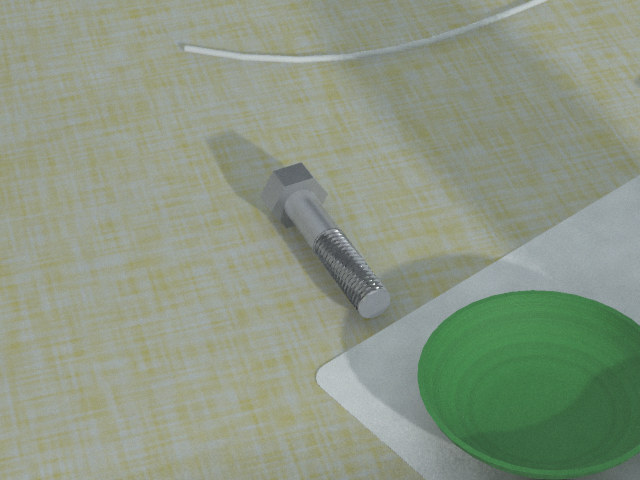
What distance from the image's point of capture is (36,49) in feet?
3.556

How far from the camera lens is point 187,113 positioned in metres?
1.027

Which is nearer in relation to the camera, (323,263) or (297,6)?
(323,263)

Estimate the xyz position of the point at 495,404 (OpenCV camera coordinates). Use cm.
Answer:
(8.9, 8.4, 82.9)

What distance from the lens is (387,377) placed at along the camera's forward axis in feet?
2.789

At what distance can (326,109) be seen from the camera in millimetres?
1028

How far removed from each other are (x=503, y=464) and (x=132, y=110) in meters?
0.383

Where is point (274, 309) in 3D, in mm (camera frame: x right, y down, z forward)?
(-25, 38, 891)

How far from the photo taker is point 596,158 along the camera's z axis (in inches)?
38.79

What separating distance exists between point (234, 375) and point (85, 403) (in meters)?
0.078

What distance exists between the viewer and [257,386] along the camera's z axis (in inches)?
33.39

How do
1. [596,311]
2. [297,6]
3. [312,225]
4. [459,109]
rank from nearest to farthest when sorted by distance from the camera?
1. [596,311]
2. [312,225]
3. [459,109]
4. [297,6]

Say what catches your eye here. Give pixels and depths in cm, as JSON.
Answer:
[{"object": "bolt", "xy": [324, 236], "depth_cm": 90.1}]

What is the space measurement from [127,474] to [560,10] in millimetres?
481

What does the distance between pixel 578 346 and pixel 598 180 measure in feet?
0.500

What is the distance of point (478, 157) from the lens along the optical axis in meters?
0.988

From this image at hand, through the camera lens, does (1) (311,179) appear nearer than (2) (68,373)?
No

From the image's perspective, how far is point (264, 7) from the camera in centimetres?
111.7
